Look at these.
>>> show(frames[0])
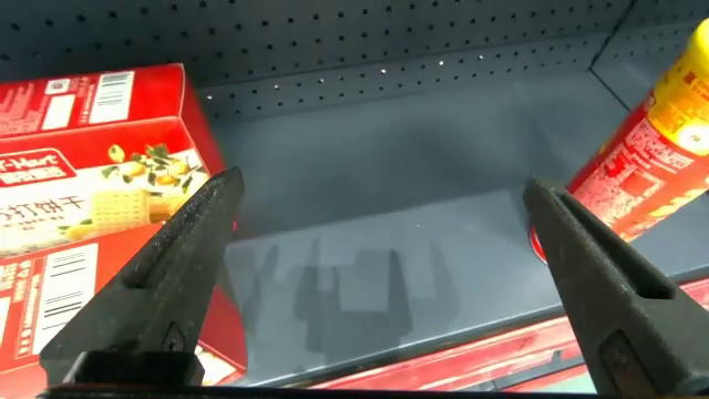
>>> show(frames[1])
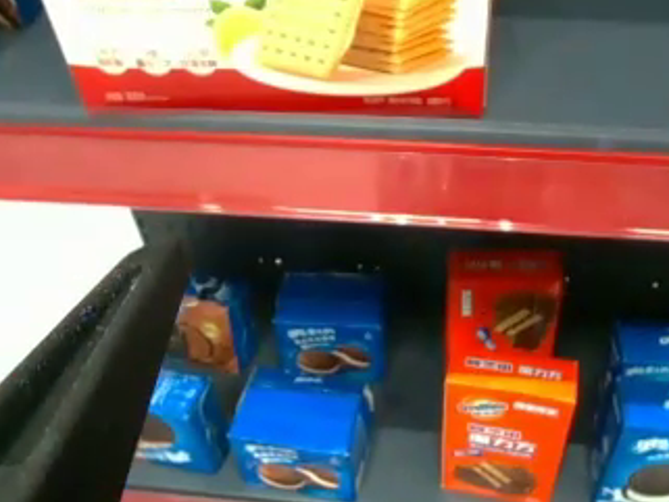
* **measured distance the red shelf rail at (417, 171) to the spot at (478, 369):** 0.32m
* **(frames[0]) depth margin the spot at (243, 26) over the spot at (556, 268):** 0.24m
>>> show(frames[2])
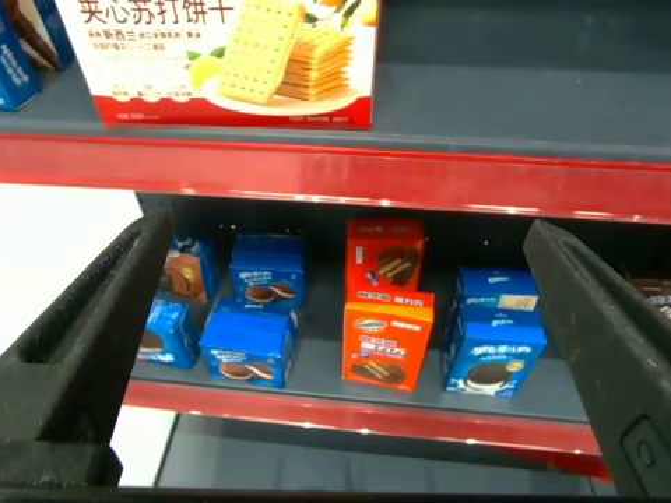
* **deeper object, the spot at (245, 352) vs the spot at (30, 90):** the spot at (245, 352)
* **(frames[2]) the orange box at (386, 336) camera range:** 0.64m
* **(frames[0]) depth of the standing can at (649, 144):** 0.22m
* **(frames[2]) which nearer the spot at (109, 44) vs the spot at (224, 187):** the spot at (109, 44)
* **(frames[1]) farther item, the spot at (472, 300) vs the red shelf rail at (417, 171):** the spot at (472, 300)
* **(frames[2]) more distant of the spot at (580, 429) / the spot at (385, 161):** the spot at (580, 429)
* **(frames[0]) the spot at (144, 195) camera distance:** 0.27m
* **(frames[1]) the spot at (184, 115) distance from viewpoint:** 0.36m
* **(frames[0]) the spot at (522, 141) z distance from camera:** 0.43m
